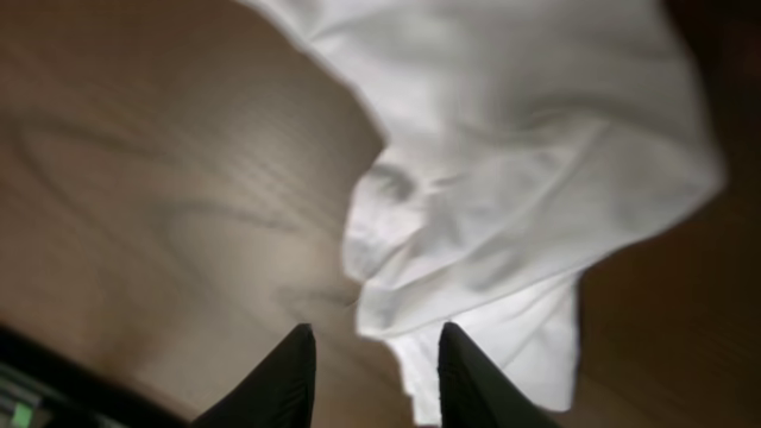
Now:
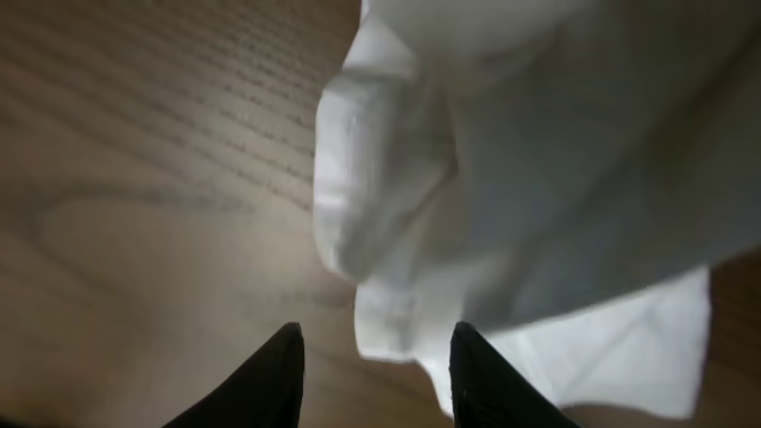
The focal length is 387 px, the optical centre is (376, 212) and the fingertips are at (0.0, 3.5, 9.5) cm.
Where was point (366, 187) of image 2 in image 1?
[376, 228]
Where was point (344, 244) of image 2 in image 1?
[359, 260]
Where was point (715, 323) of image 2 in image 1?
[580, 344]
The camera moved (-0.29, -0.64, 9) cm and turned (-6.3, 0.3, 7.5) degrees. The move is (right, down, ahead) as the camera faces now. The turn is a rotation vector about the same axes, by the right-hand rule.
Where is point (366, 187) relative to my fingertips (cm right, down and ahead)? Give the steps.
In image 1: (376, 228)
Lens distortion: small
With the camera's turn undone = (376, 228) rotated by (6.3, -0.3, -7.5) degrees = (373, 186)
Parallax in x = 373 - 366 = 7 px, too small to triangulate
Depth by eye: about 12.9 cm
Right of the camera = (x - centre x) * depth / focal length = (366 - 376) * 12.9 / 387 = -0.3 cm
Down from the camera = (y - centre y) * depth / focal length = (187 - 212) * 12.9 / 387 = -0.8 cm
From the fingertips = (right, down, depth) - fingertips = (-0.3, -0.8, 12.9) - (0.0, 3.5, 9.5) = (-0.3, -4.3, 3.4) cm
If I closed now, would that point be between the fingertips? no
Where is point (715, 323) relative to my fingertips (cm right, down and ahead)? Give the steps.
In image 1: (580, 344)
Lens distortion: small
With the camera's turn undone = (580, 344) rotated by (6.3, -0.3, -7.5) degrees = (584, 271)
Parallax in x = 584 - 715 = -131 px
Pixels from centre = 584 - 376 = 208 px
Depth = (focal length * move right - pixels from centre * move ahead) / parallax = (387 * (-0.29) - 208 * 9) / (-131) = (-112.23 - 1872) / (-131) = -1984.23 / (-131) = 15.1 cm
Right of the camera: about 13.4 cm
Down from the camera: about 4.4 cm
From the fingertips = (right, down, depth) - fingertips = (13.4, 4.4, 15.1) - (0.0, 3.5, 9.5) = (13.4, 0.9, 5.6) cm
If I closed now, would that point be between the fingertips? no
